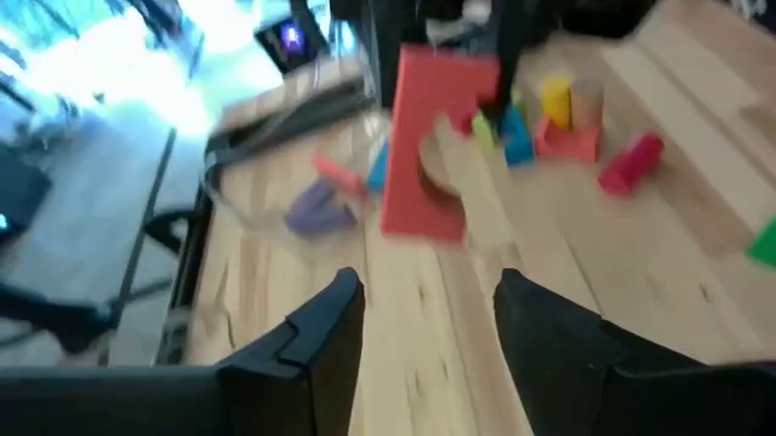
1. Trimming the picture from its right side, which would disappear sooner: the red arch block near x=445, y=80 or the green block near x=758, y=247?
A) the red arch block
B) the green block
B
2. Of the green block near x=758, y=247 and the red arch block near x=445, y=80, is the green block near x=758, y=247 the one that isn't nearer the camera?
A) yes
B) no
A
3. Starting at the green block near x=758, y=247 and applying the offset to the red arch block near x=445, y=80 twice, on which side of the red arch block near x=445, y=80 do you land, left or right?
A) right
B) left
B
